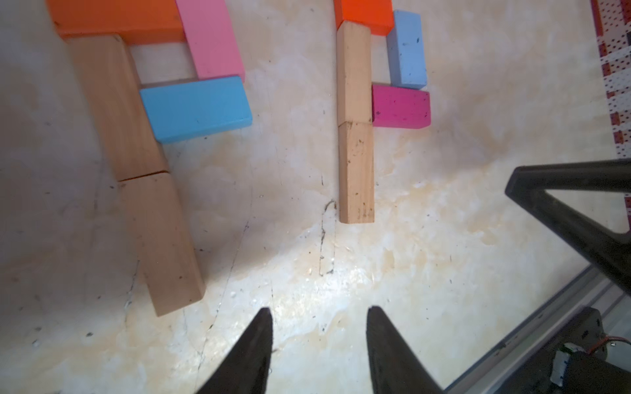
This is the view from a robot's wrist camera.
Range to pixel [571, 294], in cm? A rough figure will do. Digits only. 30
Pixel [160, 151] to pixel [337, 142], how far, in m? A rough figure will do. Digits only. 0.12
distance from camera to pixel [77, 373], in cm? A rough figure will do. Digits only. 13
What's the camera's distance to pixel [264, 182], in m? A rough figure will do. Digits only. 0.16
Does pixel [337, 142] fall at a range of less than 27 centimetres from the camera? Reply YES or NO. YES
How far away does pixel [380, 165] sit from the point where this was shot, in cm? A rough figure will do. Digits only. 20
